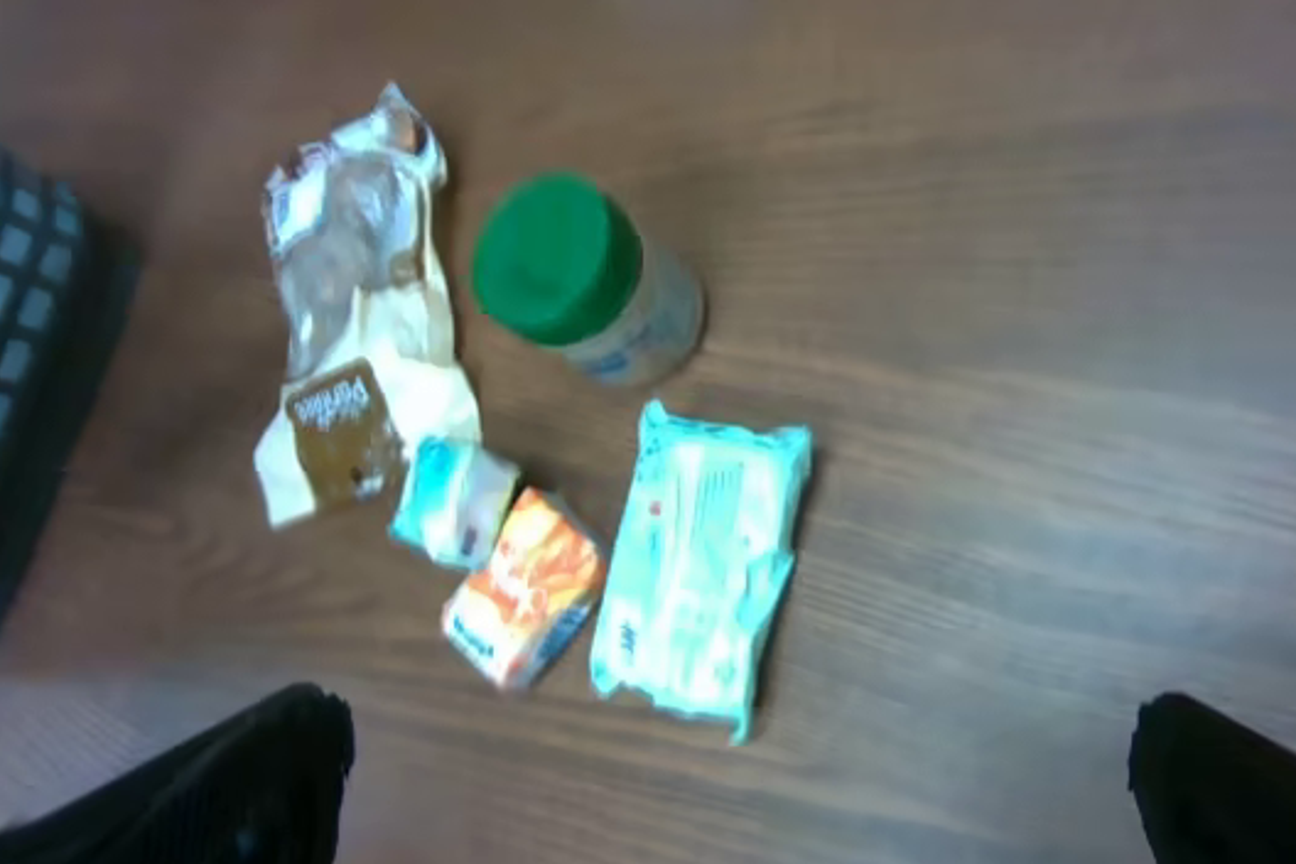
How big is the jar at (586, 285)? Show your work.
Physical size ~ 9.7 cm
Opposite edges: (493, 213), (681, 359)
Size in pixels = sqrt((681 - 493)**2 + (359 - 213)**2) = 238 px
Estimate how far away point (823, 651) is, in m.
0.313
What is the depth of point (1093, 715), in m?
0.271
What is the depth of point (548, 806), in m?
0.345
